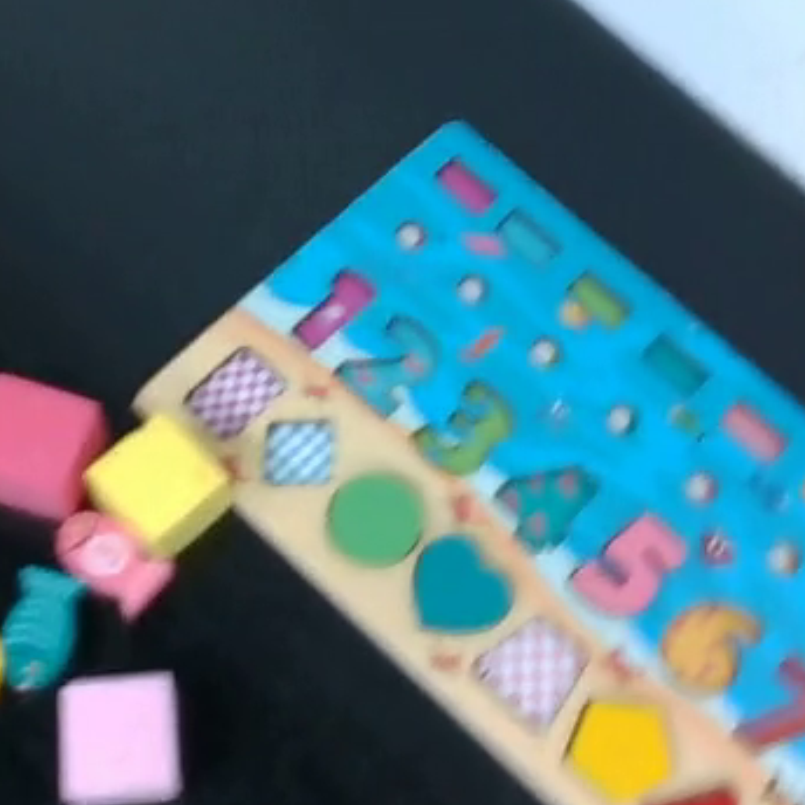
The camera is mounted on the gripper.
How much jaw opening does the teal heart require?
Probably around 3.3 cm.
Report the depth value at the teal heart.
Looks like 50.0 cm.
